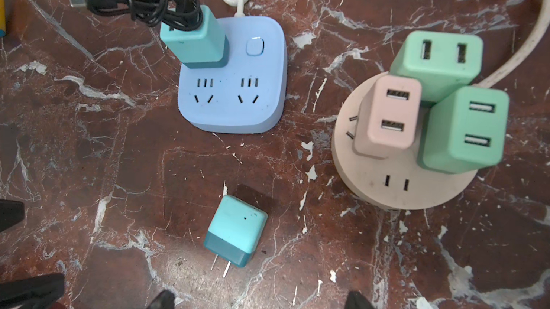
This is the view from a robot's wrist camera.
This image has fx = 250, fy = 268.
Operator: Versus the teal plug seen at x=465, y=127, is the blue power strip further right or further left in the image?
Robot: left
Operator: Compared with the teal plug, is the blue power strip closer to the camera or farther from it?
Robot: farther
